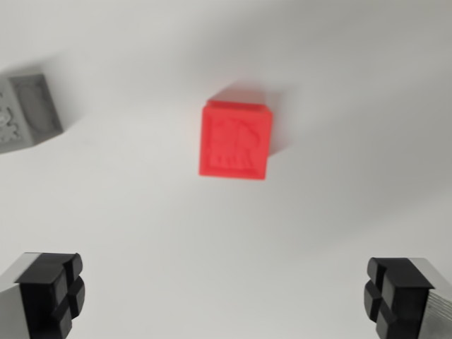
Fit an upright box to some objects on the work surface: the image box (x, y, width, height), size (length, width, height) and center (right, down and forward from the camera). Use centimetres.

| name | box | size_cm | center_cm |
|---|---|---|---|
| red block | [200, 101, 72, 78] | [5.6, 5.3, 5.2] | [0.8, -2.8, 30.1] |

